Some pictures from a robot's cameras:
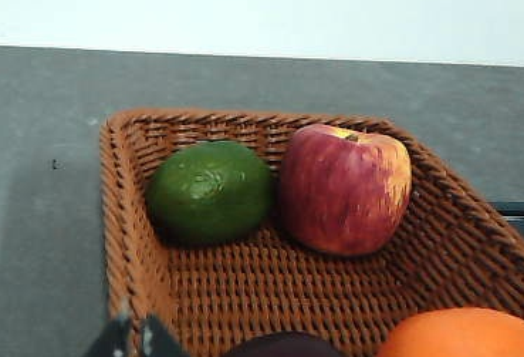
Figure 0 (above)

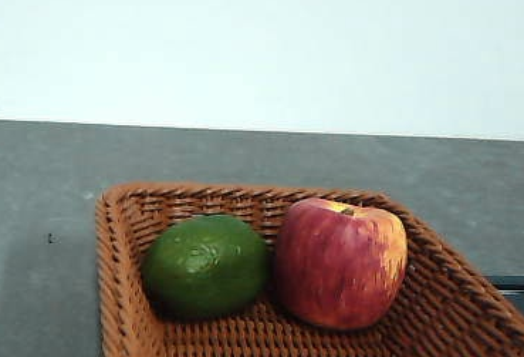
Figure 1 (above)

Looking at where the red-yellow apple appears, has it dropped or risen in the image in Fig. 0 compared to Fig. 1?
Risen.
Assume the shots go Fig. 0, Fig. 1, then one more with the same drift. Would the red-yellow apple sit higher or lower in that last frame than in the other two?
Lower.
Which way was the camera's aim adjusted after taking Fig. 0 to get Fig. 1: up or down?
Up.
